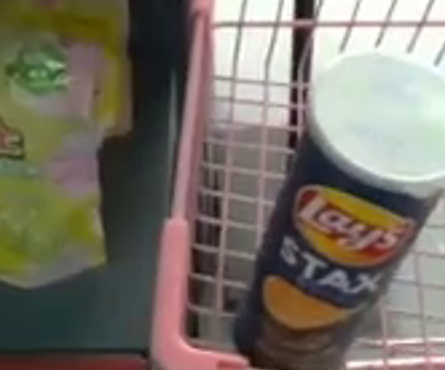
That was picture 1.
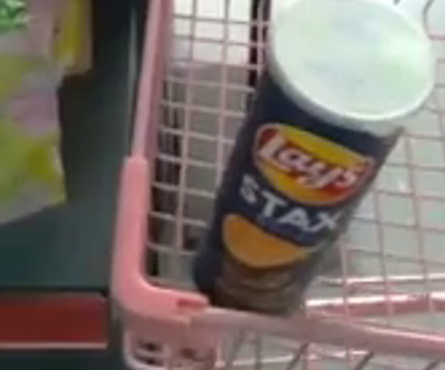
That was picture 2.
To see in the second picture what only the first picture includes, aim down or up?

up

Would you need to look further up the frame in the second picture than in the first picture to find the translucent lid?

yes

